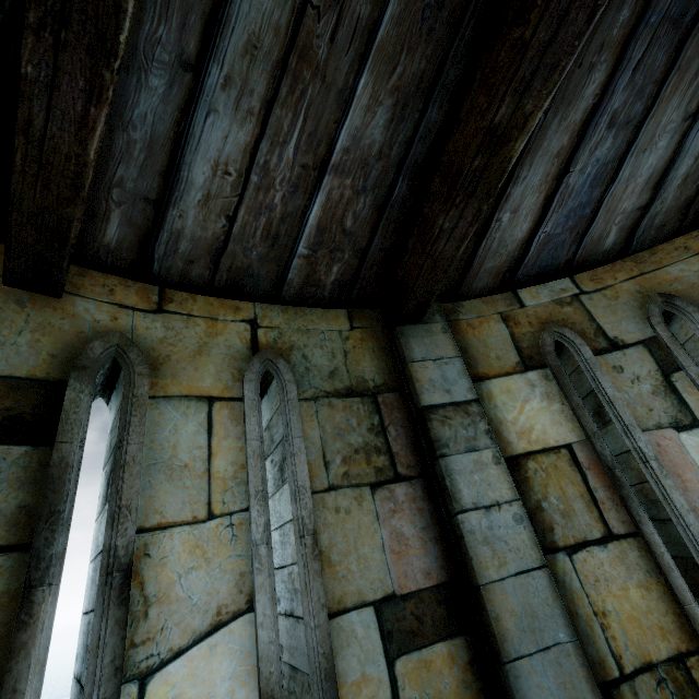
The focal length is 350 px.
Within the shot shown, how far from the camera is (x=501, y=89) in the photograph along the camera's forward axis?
4.92ft

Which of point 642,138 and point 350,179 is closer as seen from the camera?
point 350,179

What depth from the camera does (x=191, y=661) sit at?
1.53 metres

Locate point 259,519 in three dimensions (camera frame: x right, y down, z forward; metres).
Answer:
(-0.49, 0.93, 1.92)

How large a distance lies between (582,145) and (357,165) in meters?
1.40

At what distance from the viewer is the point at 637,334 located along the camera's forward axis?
9.66 feet

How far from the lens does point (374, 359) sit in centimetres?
285

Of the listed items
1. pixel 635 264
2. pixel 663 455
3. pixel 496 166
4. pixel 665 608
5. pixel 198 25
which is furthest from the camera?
pixel 635 264

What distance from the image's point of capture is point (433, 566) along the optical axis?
84.3 inches

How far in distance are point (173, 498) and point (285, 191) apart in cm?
177

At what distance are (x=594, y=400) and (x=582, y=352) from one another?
40 cm

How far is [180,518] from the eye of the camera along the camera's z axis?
5.86 feet

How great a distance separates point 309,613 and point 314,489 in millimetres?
611

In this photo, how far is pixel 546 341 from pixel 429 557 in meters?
2.01

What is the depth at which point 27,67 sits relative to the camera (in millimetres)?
1121

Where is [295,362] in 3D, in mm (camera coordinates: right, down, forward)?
(-403, 94, 2607)

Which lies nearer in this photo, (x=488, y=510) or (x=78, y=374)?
(x=78, y=374)

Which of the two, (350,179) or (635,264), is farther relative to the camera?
(635,264)

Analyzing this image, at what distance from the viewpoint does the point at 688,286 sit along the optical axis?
2.96m

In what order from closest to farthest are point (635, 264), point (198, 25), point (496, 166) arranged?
1. point (198, 25)
2. point (496, 166)
3. point (635, 264)

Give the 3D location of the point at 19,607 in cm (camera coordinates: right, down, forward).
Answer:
(-123, 96, 131)

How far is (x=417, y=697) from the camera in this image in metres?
1.80

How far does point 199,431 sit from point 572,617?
250 cm
